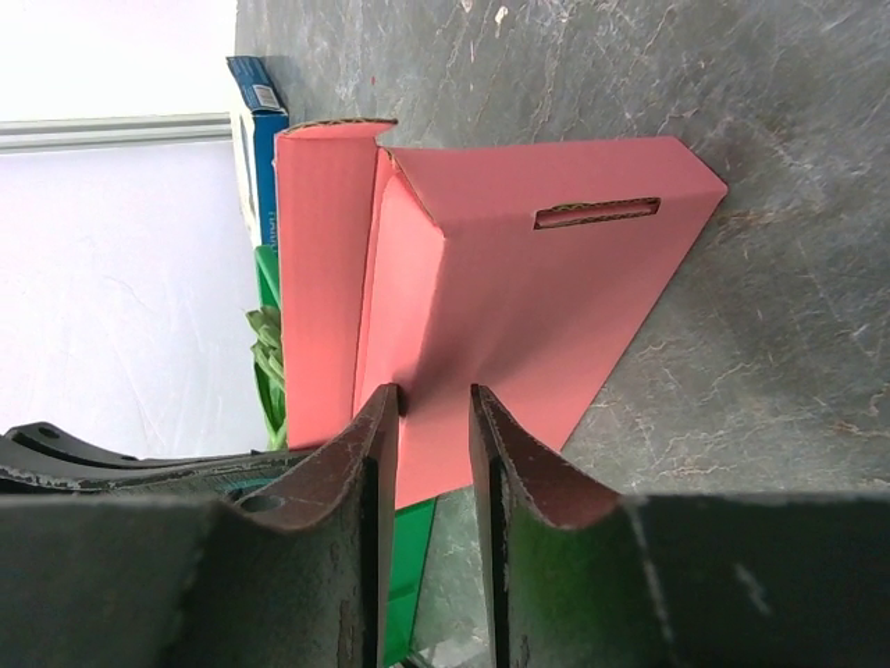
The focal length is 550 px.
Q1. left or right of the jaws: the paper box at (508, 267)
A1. right

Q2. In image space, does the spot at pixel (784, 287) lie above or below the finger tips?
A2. above

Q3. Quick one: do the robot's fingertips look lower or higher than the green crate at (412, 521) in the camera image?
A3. higher

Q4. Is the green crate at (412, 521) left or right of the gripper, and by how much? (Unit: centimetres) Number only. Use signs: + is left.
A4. 1.8

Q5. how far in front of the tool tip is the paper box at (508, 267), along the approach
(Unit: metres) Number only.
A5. 0.006

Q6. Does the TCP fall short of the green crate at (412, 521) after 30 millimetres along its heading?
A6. yes

